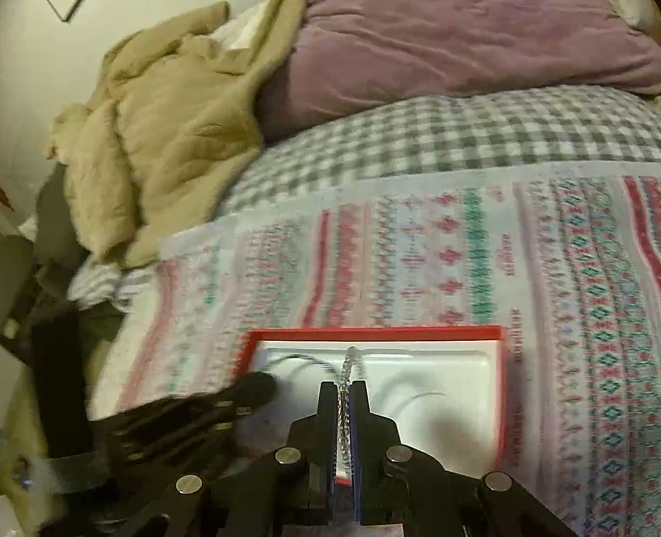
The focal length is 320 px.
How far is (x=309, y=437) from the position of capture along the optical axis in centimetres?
8.7

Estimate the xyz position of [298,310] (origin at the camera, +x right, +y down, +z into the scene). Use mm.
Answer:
(-30, 39, 299)

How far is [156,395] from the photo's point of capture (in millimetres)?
328

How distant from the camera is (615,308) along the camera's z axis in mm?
167

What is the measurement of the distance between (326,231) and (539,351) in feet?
0.757

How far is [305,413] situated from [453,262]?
16.9 centimetres

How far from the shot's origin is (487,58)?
15.44 inches

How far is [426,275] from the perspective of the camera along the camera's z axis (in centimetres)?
26.2

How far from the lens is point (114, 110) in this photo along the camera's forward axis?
70.1cm

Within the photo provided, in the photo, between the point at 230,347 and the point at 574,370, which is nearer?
the point at 574,370

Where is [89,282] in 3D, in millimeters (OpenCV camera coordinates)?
(-751, 13, 799)

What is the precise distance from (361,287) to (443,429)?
15.0 centimetres

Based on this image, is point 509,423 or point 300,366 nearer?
point 509,423

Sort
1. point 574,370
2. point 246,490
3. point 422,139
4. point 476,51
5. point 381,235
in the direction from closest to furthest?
point 246,490
point 574,370
point 381,235
point 422,139
point 476,51

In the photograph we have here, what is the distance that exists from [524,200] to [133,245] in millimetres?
686

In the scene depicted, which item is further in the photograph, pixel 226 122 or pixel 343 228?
pixel 226 122

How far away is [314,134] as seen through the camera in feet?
1.610

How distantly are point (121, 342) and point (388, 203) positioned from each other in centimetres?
54.9

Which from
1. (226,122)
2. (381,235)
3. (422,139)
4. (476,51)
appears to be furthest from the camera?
(226,122)

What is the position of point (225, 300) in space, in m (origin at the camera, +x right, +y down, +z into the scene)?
(-0.125, 0.035, 0.366)

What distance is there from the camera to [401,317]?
251mm

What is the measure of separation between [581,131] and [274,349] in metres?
0.396

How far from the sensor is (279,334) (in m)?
0.231
